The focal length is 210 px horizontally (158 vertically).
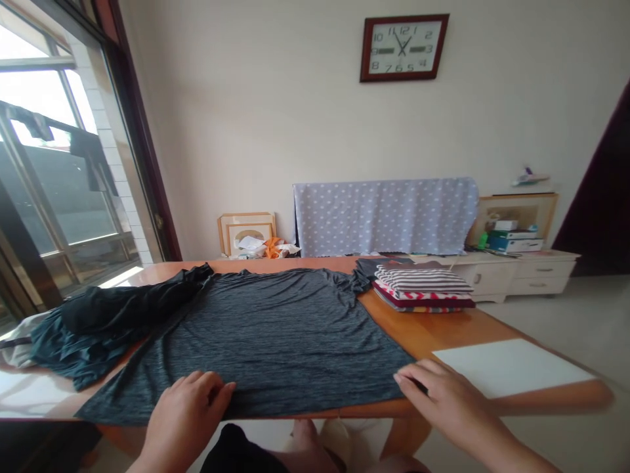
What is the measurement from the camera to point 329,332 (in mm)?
496

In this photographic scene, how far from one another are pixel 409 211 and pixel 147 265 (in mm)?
2144

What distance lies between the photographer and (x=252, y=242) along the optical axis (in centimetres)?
169.9

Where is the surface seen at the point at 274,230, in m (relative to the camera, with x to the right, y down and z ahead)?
(-0.356, -0.066, 1.762)

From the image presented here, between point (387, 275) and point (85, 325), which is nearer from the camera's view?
point (85, 325)

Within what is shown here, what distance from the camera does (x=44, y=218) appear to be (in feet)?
6.078

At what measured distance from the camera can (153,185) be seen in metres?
1.261

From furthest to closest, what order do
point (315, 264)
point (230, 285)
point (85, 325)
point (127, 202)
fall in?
point (127, 202), point (315, 264), point (230, 285), point (85, 325)

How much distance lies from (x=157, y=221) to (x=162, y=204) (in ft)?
0.561

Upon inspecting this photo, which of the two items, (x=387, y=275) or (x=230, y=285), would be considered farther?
(x=230, y=285)

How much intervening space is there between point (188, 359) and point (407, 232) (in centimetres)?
173.9

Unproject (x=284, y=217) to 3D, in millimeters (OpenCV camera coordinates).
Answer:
(-253, -197, 1641)

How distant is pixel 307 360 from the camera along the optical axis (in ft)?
1.321

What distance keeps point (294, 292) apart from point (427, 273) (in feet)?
1.270

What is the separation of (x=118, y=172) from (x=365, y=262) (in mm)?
1717

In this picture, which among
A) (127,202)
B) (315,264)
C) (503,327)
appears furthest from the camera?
(127,202)

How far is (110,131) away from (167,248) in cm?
104.9

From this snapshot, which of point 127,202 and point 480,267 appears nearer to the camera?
point 127,202

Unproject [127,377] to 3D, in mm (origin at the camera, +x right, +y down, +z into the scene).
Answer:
(-350, 354, 321)

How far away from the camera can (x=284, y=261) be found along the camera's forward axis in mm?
1002

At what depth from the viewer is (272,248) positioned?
5.071 ft

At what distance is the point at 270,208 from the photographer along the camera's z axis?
1.674m

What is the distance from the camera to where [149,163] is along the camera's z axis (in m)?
1.206
